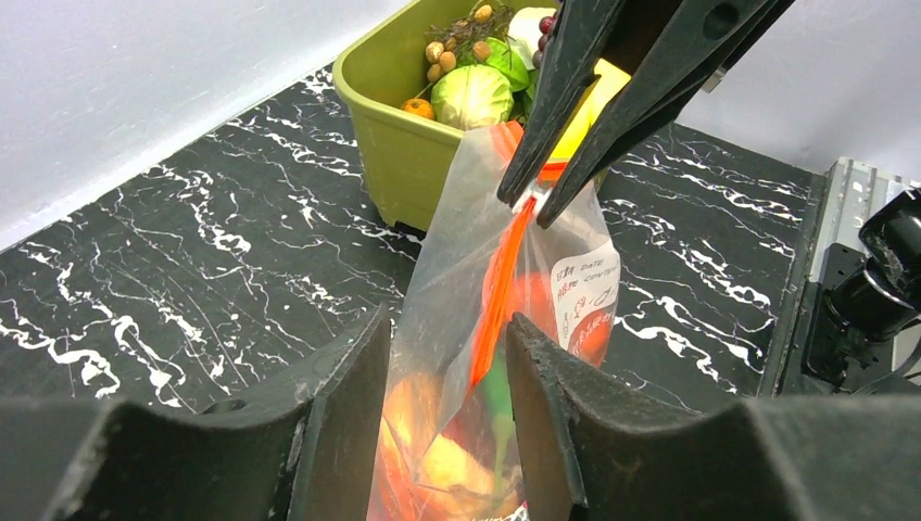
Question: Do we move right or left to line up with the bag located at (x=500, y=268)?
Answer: For the bag located at (x=500, y=268), it's right.

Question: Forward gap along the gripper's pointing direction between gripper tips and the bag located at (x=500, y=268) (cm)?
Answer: 2.2 cm more.

